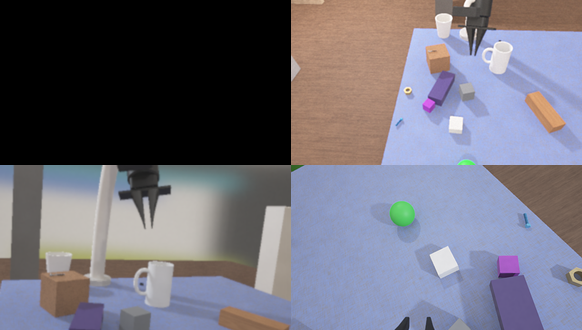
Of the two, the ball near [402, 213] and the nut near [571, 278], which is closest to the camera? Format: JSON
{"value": "nut"}
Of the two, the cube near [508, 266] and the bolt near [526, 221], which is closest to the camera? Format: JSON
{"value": "cube"}
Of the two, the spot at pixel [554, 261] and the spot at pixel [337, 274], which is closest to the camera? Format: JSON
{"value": "spot at pixel [554, 261]"}
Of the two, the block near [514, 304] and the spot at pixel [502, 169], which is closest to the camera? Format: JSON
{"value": "block near [514, 304]"}
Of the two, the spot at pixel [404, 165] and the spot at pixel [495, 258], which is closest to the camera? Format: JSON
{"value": "spot at pixel [495, 258]"}
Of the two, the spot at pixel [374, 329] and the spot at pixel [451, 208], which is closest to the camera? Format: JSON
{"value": "spot at pixel [374, 329]"}
